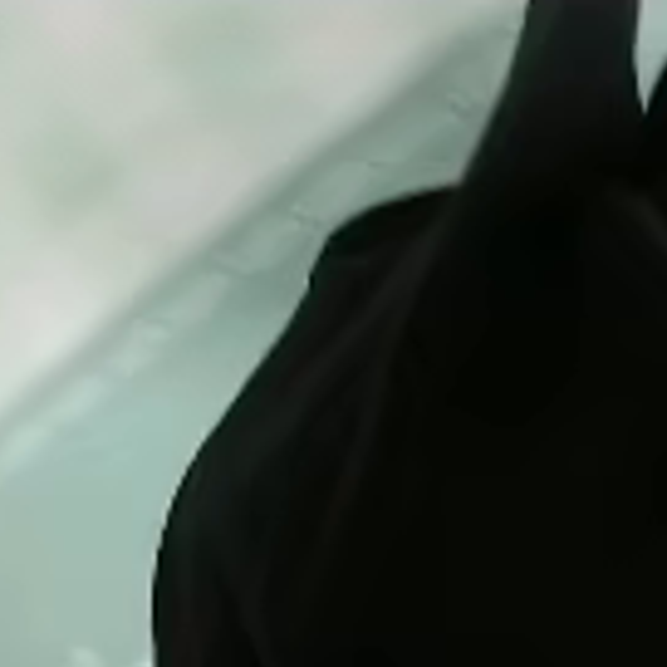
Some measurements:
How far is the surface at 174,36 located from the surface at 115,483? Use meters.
I'd say 0.199 meters.
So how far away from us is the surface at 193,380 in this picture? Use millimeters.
Maybe 504 millimeters.
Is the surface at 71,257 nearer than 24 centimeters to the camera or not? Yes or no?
No
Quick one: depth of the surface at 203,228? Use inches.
Approximately 19.6 inches.
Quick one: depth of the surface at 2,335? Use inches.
It's 20.4 inches away.
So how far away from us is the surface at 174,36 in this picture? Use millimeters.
About 492 millimeters from the camera.
